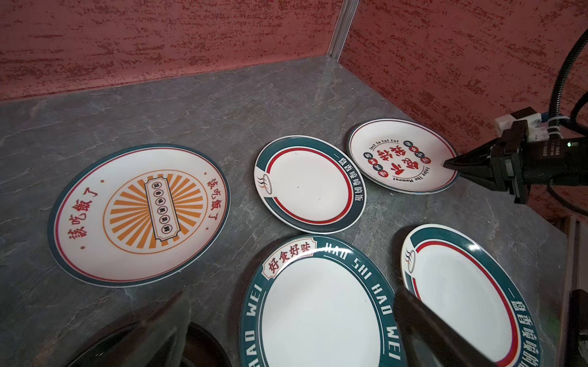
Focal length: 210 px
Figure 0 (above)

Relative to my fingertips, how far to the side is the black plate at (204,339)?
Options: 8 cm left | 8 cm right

8 cm left

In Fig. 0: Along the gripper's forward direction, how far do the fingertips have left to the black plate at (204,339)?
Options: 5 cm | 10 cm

5 cm

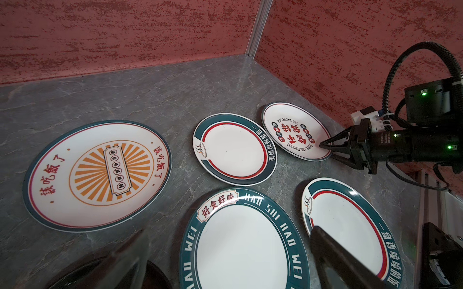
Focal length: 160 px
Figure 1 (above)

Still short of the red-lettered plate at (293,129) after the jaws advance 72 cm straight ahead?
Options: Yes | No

No

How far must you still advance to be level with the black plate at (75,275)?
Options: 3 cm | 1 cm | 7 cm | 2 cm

3 cm

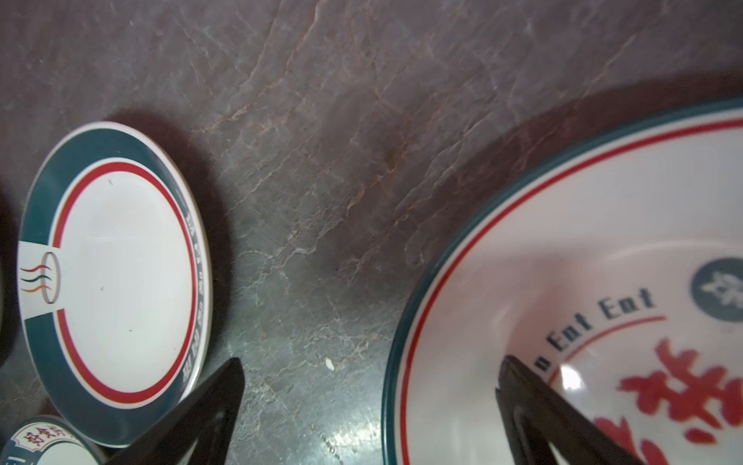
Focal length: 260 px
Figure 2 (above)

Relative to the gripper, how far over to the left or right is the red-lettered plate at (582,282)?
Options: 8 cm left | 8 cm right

8 cm right

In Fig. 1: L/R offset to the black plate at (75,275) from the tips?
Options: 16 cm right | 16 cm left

16 cm left

